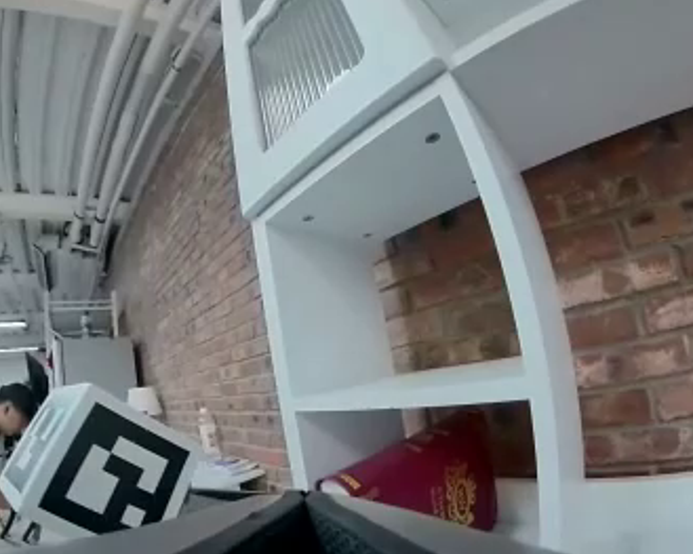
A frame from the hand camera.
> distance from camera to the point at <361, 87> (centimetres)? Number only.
29.3
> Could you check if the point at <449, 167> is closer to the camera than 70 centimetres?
Yes
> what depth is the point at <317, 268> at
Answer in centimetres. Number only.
45.5
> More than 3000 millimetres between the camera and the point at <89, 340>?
No
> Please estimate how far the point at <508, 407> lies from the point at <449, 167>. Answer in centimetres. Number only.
37.1
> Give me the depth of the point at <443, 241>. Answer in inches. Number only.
22.5
